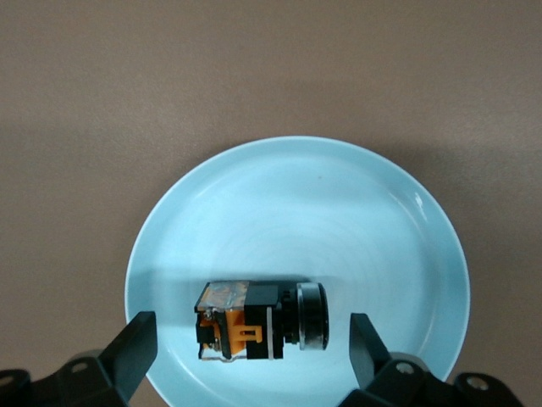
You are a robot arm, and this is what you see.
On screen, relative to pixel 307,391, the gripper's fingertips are higher.
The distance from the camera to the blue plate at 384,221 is 17.9 centimeters.
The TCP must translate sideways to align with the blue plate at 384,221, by 7.0 centimeters right.
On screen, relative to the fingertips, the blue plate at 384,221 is higher.
